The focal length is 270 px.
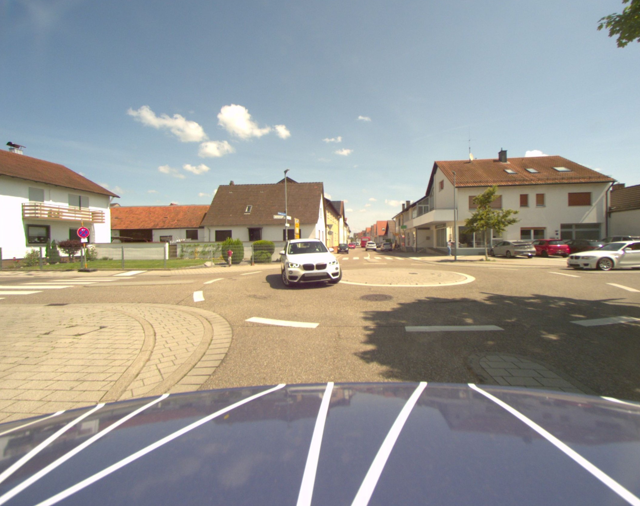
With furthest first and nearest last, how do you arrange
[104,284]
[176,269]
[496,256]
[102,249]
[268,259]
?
[102,249] > [496,256] > [268,259] > [176,269] > [104,284]

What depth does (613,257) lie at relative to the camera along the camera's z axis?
483 inches

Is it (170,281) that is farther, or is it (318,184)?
(318,184)

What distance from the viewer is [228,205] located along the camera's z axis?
98.2ft

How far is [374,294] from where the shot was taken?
839 centimetres

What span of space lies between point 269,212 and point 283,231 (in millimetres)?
2803

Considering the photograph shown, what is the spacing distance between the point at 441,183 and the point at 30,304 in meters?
34.5

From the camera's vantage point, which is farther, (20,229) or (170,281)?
(20,229)

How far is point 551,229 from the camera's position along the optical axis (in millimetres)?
24551

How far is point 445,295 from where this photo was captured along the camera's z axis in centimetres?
812

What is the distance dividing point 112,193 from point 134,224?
20.6 ft

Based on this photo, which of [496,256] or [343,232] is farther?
[343,232]

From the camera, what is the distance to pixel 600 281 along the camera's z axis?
10.6 meters

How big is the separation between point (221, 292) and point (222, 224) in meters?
20.3

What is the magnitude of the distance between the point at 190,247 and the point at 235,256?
780cm

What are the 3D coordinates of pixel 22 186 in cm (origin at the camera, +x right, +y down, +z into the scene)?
(-2086, -468, 2015)

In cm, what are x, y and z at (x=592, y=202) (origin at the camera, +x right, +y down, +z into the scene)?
(2499, -460, 2396)

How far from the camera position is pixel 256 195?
30.3m

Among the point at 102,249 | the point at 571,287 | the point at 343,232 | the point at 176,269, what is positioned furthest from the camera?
the point at 343,232

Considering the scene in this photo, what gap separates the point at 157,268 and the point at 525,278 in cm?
1944

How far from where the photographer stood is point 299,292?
9006 millimetres

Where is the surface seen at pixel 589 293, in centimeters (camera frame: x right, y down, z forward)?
(851, 126, 833)

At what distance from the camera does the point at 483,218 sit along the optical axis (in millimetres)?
18389
